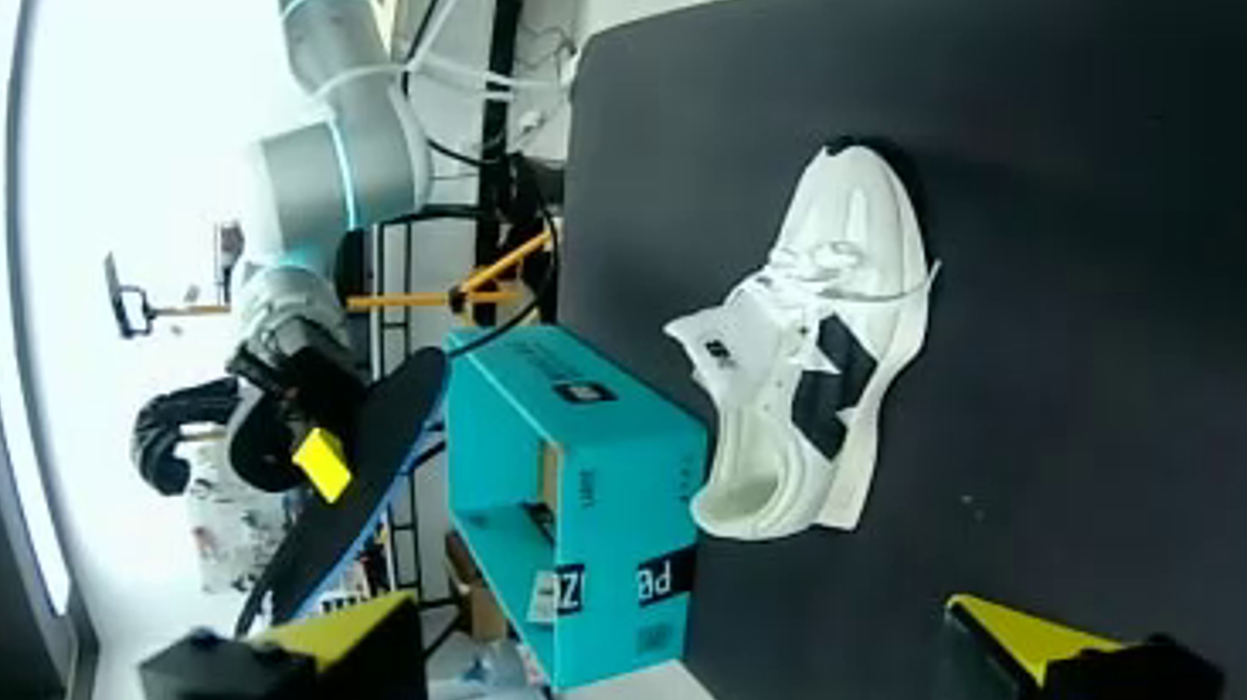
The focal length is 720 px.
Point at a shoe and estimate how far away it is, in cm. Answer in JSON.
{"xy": [813, 338], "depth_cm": 44.1}
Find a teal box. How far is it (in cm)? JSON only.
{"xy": [572, 460], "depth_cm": 61.5}
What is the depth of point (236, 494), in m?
3.091
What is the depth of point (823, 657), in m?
0.570
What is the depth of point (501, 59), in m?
3.233
